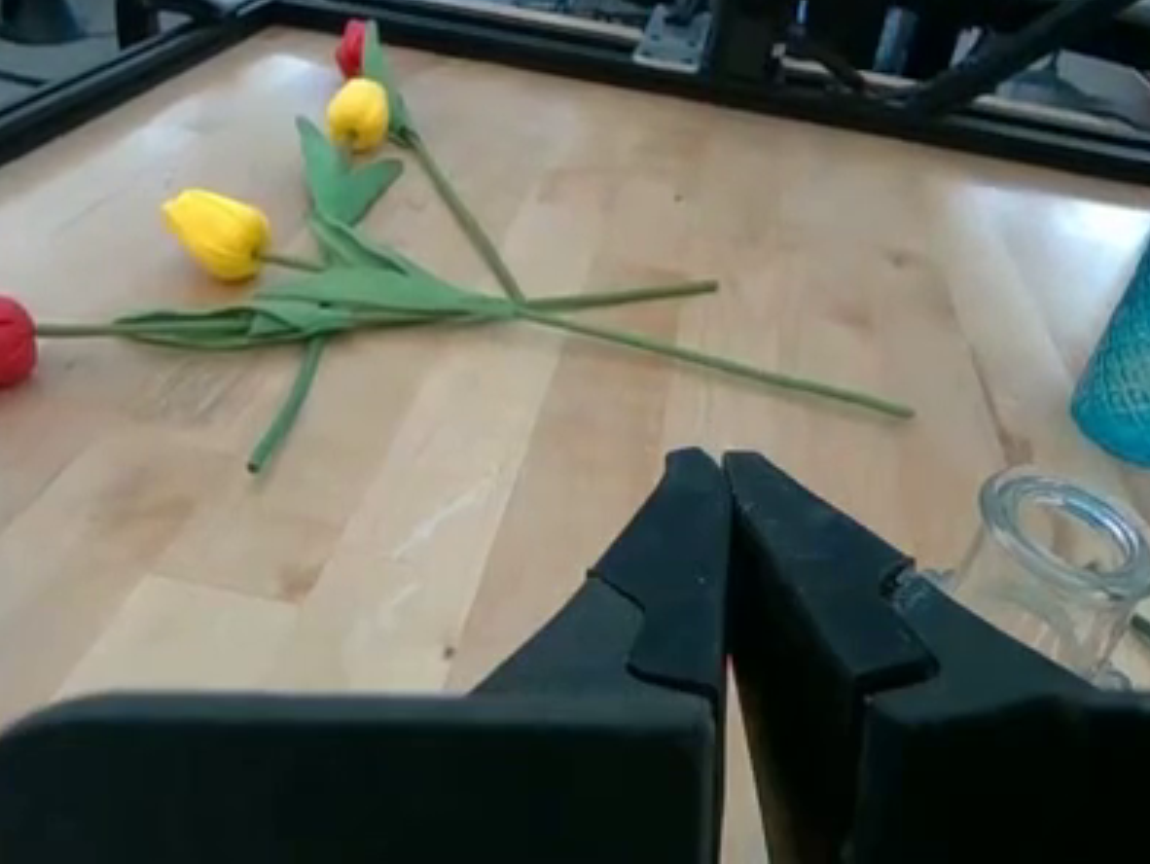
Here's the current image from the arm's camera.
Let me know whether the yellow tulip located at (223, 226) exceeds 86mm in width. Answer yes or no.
no
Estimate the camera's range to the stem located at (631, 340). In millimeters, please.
417
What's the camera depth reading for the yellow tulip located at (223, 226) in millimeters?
397
